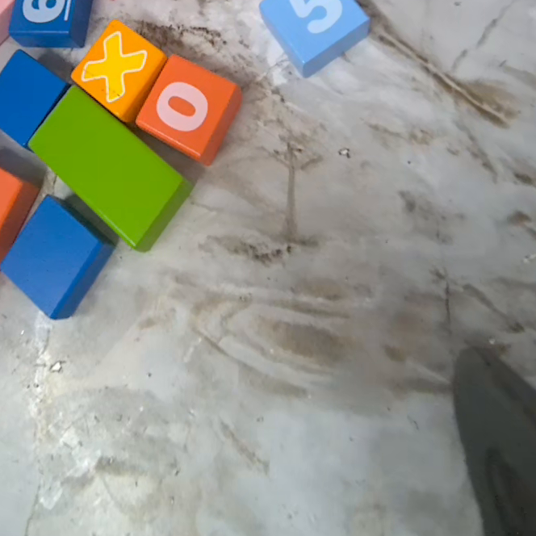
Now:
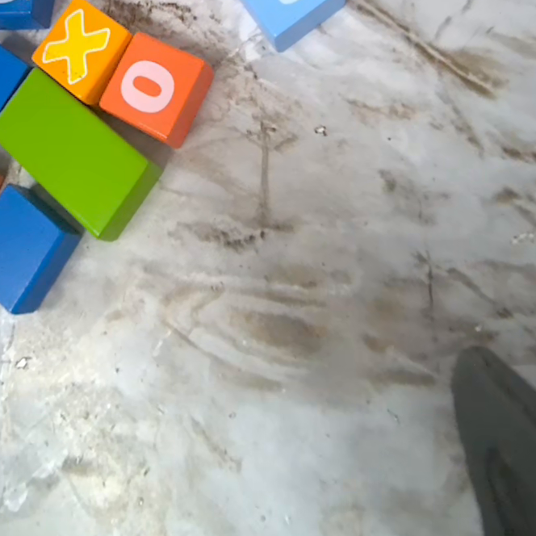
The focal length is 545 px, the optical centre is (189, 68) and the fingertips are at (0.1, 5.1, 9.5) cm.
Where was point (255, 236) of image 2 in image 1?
[282, 250]
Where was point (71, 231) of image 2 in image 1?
[106, 241]
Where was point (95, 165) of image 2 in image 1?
[131, 179]
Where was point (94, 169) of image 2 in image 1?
[130, 183]
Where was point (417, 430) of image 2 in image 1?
[435, 435]
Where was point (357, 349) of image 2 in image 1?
[378, 359]
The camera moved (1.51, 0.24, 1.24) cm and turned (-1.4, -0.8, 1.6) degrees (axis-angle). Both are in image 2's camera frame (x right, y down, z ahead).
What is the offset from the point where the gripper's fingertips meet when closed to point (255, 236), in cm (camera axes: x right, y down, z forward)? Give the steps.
In image 1: (282, 250)
Lens distortion: small
With the camera's turn undone = (282, 250) rotated by (1.4, 0.8, -1.6) degrees = (294, 233)
Shift in x = 294 - 255 = 39 px
Pixels from centre = 294 - 189 = 105 px
Depth = (focal length * move right - pixels from centre * move ahead) / shift = (545 * 1.51 - 105 * 1.24) / 39 = (822.95 - 130.2) / 39 = 692.75 / 39 = 17.8 cm
Right of the camera ~ 2.2 cm
Down from the camera ~ 5.1 cm
Offset = (right, down, depth) - fingertips = (2.2, 5.1, 17.8) - (0.1, 5.1, 9.5) = (2.1, 0.0, 8.3) cm
Between the fingers? no
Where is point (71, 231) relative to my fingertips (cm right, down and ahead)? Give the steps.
In image 1: (106, 241)
Lens distortion: small
With the camera's turn undone = (106, 241) rotated by (1.4, 0.8, -1.6) degrees = (119, 228)
Shift in x = 119 - 71 = 48 px
Pixels from centre = 119 - 189 = -70 px
Depth = (focal length * move right - pixels from centre * move ahead) / shift = (545 * 1.51 - (-70) * 1.24) / 48 = (822.95 - (-86.8)) / 48 = 909.75 / 48 = 19.0 cm
Right of the camera ~ -4.1 cm
Down from the camera ~ 5.3 cm
Offset = (right, down, depth) - fingertips = (-4.1, 5.3, 19.0) - (0.1, 5.1, 9.5) = (-4.2, 0.2, 9.5) cm
Between the fingers? no
